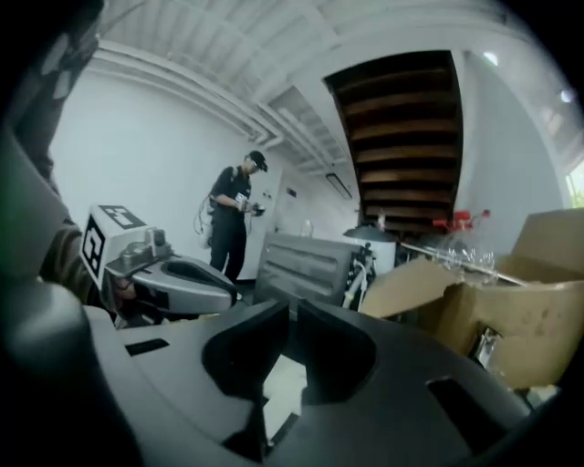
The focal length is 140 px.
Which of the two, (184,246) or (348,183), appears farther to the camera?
(348,183)

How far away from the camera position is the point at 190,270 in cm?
14.3

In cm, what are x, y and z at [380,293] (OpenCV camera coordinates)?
(27.9, 19.5, 38.1)

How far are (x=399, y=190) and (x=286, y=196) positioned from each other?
1.880 m

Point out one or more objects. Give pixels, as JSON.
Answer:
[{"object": "open cardboard box", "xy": [484, 310]}]

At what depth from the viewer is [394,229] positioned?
180.0cm

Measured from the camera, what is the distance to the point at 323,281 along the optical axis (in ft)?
1.695

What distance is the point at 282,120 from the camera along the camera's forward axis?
1486 mm

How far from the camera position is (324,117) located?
132.9 cm

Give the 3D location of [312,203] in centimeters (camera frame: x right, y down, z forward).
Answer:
(45.0, -66.9, 314.1)

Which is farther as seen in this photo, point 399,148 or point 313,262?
point 399,148

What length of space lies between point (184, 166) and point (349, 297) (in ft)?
6.777

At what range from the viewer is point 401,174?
4.300 feet

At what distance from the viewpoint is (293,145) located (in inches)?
83.18

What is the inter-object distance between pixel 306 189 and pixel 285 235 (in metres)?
2.495

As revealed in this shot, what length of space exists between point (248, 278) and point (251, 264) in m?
0.230

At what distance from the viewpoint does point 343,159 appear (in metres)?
2.114

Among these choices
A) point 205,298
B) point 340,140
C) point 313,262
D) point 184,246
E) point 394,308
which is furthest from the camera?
point 340,140
